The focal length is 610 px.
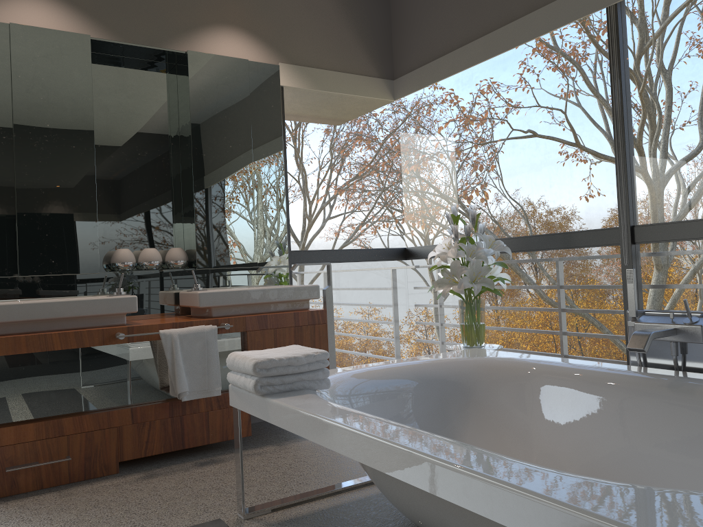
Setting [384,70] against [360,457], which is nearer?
[360,457]

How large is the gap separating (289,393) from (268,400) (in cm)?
9

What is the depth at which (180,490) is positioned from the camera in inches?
105

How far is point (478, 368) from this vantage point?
2.71 m

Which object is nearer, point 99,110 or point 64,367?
point 64,367

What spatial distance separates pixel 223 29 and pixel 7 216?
171 centimetres

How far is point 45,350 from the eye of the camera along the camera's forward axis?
280 centimetres

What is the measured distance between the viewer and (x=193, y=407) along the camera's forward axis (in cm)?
316

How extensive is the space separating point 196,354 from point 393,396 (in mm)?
1098

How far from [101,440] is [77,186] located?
1360 mm

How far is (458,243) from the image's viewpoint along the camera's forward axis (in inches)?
126

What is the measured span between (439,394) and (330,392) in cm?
57

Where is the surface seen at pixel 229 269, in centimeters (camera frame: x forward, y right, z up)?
(378, -76, -7)

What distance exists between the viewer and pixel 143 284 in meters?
3.50

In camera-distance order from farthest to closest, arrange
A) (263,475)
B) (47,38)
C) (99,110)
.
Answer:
(99,110) → (47,38) → (263,475)

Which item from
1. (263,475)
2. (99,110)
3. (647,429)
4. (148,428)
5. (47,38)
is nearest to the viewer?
(647,429)

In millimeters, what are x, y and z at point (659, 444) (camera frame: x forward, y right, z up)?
(2031, 1027, -626)

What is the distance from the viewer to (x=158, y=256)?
3594 millimetres

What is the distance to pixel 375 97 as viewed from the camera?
4.44 metres

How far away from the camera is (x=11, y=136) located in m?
3.18

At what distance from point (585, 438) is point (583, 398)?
0.49ft

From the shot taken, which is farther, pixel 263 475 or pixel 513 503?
pixel 263 475

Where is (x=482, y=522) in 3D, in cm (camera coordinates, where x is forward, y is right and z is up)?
(159, 34, -69)
